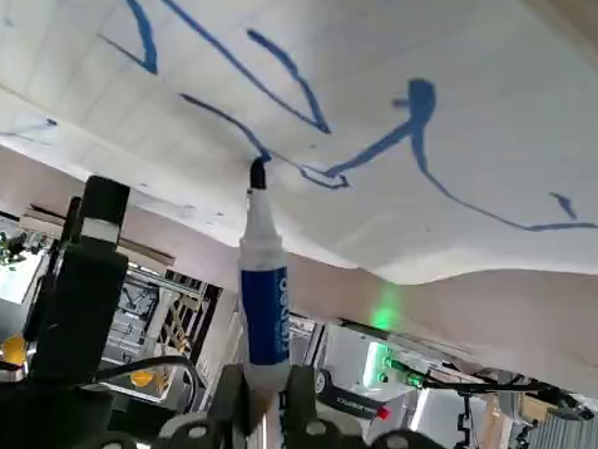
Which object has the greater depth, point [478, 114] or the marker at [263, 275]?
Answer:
marker at [263, 275]
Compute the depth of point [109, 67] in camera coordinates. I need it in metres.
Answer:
0.106
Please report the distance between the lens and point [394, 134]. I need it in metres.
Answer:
0.094
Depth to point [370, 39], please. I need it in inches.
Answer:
2.7
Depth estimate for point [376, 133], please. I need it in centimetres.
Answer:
9.6
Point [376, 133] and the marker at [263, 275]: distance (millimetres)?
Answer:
57
